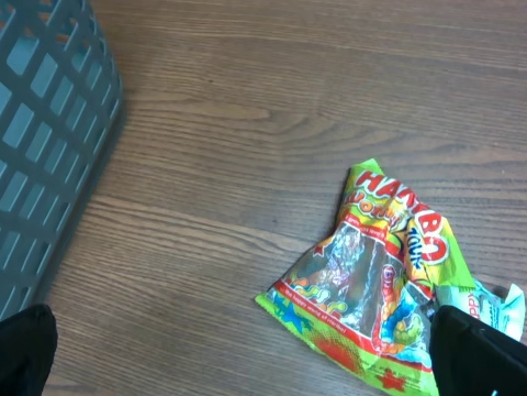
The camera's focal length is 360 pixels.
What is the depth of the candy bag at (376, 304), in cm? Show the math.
Actual size: about 13.5 cm
Edge pixels: (335, 361), (441, 216)
Size in pixels = sqrt((441 - 335)^2 + (361 - 216)^2) = 180 px
Distance from the camera = focal length * actual size / size in pixels = 360 * 13.5 / 180 = 27.0 cm
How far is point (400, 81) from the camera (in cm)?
35.9
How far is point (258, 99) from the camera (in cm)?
36.8
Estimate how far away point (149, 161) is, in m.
0.357
